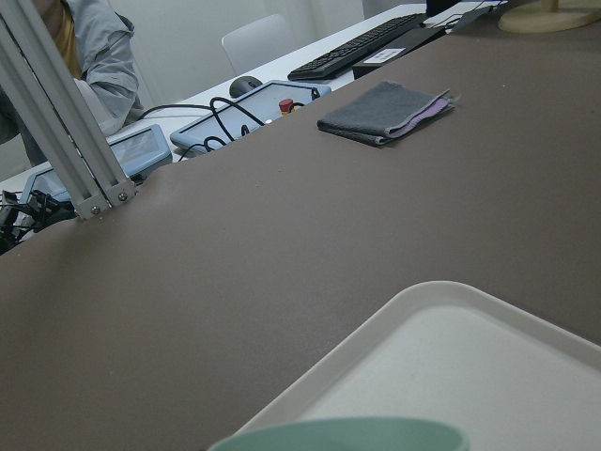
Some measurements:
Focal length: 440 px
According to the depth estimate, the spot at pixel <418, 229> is 0.343 m from the camera.
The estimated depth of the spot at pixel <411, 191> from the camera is 0.389 m.
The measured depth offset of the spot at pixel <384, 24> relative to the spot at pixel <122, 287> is 0.878 m.
